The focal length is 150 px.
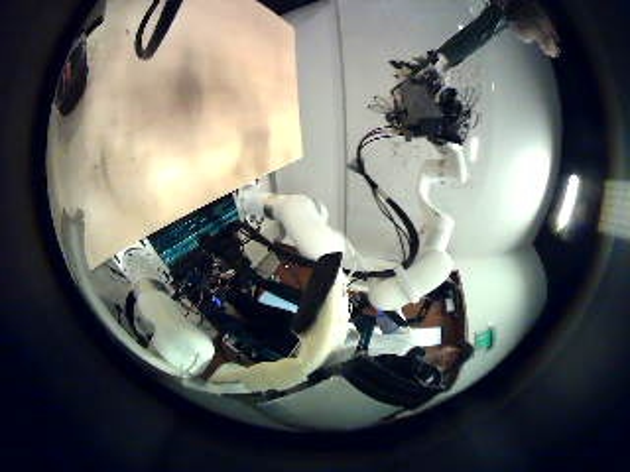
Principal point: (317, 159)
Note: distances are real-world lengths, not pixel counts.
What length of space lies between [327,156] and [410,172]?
2.237ft

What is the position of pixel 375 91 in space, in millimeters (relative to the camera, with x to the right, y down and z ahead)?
(423, -501, 993)

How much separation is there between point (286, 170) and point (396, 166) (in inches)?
40.16

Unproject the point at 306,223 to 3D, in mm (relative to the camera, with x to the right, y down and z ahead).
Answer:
(-26, 151, 338)

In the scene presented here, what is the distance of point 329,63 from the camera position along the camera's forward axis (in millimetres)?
1074

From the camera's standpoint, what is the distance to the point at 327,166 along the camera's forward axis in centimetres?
130.5

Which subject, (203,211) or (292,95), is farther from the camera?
(292,95)

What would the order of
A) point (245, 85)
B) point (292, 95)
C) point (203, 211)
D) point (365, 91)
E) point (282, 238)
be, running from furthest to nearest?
point (282, 238) > point (365, 91) > point (292, 95) > point (245, 85) > point (203, 211)

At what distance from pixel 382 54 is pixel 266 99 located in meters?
0.929

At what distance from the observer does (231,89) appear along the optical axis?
404 mm

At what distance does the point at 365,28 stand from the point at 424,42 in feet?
1.513

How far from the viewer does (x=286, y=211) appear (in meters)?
0.376

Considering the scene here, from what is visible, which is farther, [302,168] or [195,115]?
[302,168]

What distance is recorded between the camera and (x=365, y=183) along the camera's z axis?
1205mm

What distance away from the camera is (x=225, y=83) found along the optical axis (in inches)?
14.96

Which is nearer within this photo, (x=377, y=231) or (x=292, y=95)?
(x=292, y=95)

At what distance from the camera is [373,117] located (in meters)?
1.048

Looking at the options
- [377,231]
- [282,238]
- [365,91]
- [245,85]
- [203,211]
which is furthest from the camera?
[282,238]

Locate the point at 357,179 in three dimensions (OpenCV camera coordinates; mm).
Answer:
(337, 171, 1228)

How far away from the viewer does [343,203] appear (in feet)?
4.383

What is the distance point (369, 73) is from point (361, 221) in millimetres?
1259

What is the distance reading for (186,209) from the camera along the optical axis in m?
0.292

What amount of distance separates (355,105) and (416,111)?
990 millimetres
